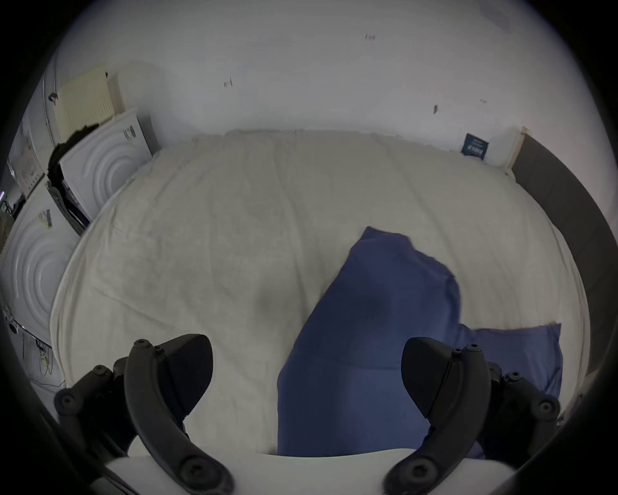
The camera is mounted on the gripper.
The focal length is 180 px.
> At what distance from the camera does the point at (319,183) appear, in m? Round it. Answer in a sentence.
Looking through the camera, the point at (319,183) is about 0.37 m away.
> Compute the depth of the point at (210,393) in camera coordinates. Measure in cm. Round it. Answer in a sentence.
The estimated depth of the point at (210,393) from the camera is 14 cm.
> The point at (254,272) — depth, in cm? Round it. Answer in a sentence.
In this image, the depth of the point at (254,272) is roughly 24 cm.
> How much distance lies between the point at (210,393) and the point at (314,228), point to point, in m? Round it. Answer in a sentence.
The distance separating the point at (210,393) and the point at (314,228) is roughly 0.27 m.
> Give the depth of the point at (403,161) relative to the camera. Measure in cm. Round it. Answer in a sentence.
In this image, the depth of the point at (403,161) is roughly 46 cm.
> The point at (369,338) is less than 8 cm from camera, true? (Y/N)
N
